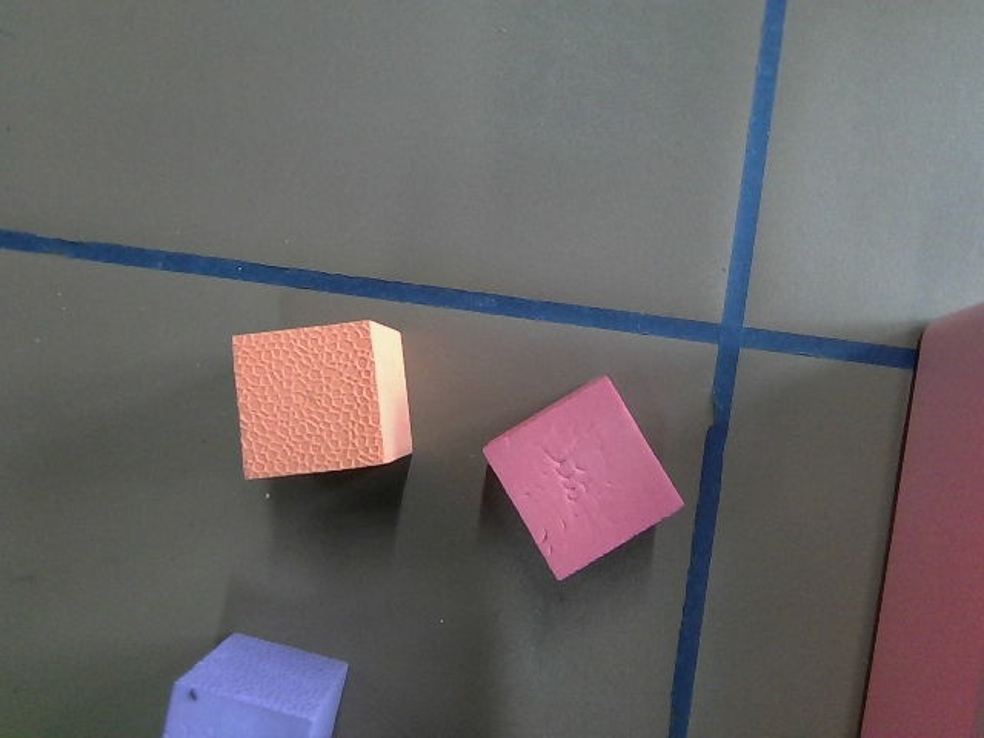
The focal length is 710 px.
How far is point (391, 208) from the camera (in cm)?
35.5
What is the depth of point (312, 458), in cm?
29.2
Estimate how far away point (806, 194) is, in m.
0.343
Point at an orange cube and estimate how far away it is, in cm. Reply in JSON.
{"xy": [320, 398], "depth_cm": 29.2}
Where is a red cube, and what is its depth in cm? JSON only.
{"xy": [585, 478], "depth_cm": 28.7}
